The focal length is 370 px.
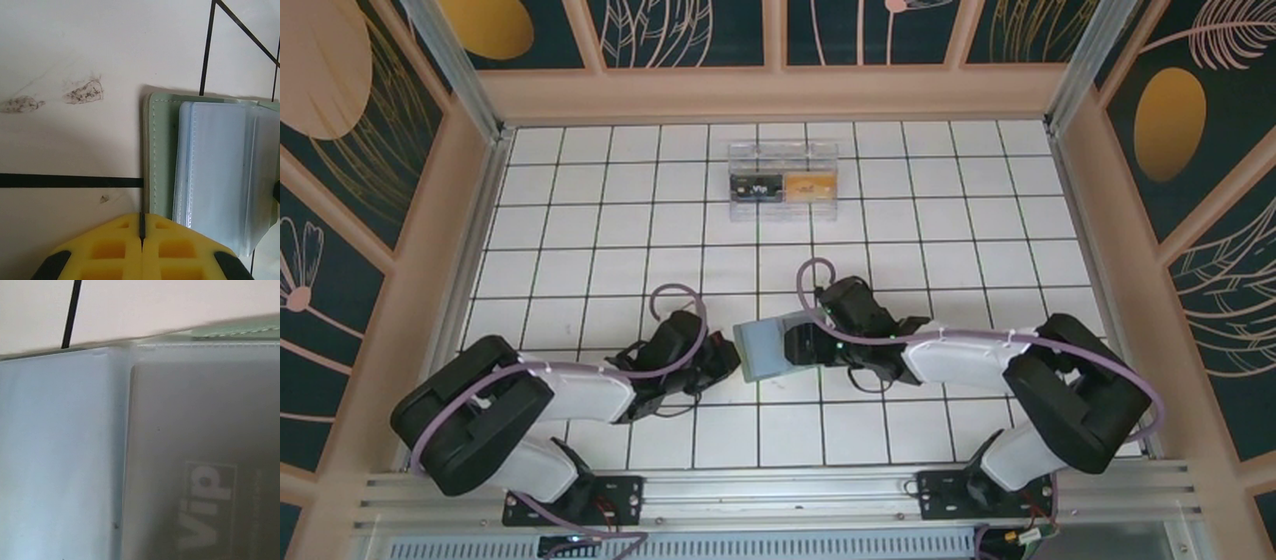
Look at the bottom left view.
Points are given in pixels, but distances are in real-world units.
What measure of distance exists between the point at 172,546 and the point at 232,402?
0.046 m

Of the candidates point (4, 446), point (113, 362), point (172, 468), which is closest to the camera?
point (172, 468)

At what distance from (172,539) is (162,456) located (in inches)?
0.98

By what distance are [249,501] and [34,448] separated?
0.085 metres

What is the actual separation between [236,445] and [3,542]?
0.345 ft

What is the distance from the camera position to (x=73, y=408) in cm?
13.6

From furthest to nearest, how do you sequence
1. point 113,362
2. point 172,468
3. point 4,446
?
point 4,446 → point 113,362 → point 172,468

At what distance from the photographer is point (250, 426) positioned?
0.099 metres

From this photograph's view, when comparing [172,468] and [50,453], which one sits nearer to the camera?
[172,468]

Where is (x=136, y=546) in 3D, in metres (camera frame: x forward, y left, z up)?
(0.116, 0.001, -0.040)

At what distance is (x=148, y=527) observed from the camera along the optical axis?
0.114 m

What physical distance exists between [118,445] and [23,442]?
0.150ft

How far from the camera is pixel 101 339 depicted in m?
0.138

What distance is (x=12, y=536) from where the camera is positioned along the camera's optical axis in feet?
0.492

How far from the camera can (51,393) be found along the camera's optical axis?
5.64 inches

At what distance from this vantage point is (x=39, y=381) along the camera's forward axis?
0.148 m

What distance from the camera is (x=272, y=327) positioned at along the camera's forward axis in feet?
0.338

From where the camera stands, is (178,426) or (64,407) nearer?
(178,426)

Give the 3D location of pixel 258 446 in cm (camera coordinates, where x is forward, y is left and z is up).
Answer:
(9.7, -3.2, -0.7)

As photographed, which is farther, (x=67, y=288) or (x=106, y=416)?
(x=67, y=288)

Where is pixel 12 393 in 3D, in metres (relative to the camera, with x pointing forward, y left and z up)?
(0.155, 0.050, 0.010)

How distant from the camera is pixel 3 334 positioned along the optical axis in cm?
16.8
